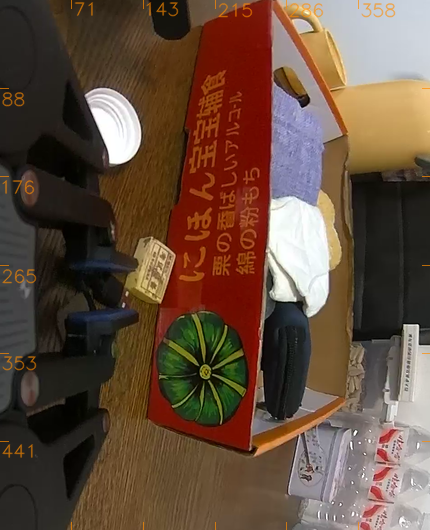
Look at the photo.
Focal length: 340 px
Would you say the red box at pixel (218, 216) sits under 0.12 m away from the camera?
No
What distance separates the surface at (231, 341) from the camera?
0.16 m
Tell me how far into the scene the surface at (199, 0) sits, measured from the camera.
0.25 m
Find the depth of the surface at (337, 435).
0.38 m
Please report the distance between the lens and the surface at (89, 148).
0.08 m
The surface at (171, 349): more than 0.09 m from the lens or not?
Yes
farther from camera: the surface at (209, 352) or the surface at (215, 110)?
The surface at (215, 110)
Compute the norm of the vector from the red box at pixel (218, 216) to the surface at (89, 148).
0.11 m
